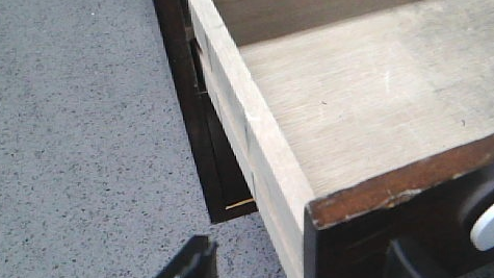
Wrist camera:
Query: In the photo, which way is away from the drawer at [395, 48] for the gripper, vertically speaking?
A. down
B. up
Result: A
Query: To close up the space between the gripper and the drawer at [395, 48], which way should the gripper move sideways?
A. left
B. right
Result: B
